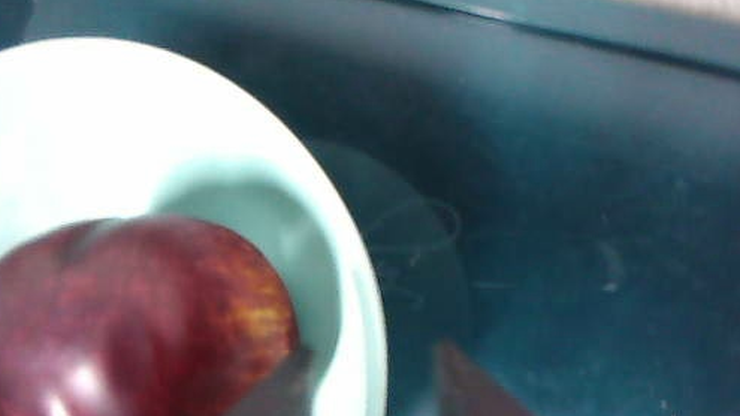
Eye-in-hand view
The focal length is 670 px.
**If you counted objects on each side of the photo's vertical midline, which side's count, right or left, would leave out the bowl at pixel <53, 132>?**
right

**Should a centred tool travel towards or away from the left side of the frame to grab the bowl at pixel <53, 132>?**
towards

